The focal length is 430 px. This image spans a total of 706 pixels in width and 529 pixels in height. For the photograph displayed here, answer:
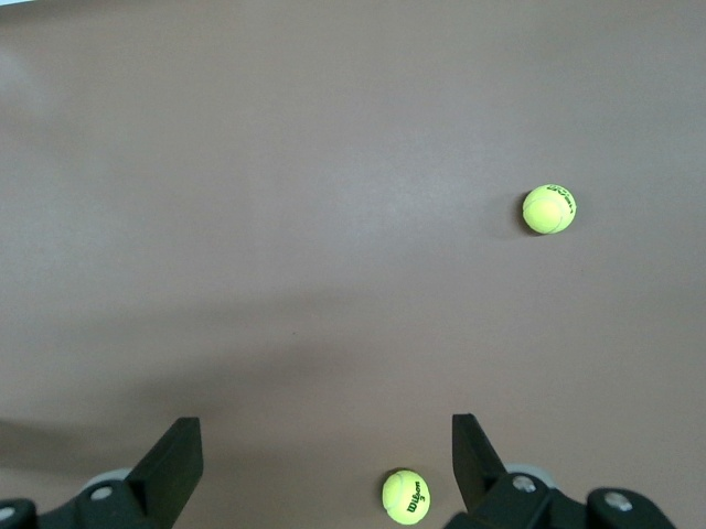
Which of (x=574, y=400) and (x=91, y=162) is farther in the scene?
(x=574, y=400)

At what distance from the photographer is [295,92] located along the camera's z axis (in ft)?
1.96

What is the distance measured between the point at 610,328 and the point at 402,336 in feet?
1.02

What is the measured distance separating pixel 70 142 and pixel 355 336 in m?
0.49

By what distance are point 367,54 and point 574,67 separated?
29.4 centimetres

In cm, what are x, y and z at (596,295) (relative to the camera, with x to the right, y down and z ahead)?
(35.5, 4.4, 62.6)

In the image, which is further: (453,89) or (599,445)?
(599,445)

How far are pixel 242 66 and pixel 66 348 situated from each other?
478 mm

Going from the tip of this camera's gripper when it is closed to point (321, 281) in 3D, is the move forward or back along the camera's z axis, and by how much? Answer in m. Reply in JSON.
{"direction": "forward", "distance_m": 0.453}

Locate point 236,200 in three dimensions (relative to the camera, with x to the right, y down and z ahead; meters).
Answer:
(-0.169, -0.094, 0.606)

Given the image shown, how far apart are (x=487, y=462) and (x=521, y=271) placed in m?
0.55

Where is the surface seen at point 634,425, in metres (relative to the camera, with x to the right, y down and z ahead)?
(0.424, 0.243, 0.641)

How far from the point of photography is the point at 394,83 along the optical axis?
0.60 meters

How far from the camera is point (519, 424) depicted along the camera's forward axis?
0.64 metres

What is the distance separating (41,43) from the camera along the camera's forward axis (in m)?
0.58

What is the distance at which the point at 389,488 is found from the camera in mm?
602

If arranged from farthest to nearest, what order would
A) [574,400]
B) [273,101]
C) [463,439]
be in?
[574,400] > [273,101] > [463,439]

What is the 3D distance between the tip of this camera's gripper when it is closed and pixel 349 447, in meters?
0.52

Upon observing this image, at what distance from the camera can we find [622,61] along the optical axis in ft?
1.97

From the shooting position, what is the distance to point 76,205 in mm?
601

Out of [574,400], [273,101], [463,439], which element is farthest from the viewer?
[574,400]

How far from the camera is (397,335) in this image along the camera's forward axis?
625 millimetres

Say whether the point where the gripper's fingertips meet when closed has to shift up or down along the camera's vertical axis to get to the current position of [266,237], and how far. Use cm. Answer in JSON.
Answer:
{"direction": "up", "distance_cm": 10.1}

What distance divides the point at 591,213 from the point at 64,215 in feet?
2.48

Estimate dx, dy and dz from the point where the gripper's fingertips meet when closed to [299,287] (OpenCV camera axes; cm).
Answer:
(-7.0, -3.0, 45.3)

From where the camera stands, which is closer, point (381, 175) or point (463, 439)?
point (463, 439)

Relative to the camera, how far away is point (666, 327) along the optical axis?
630 mm
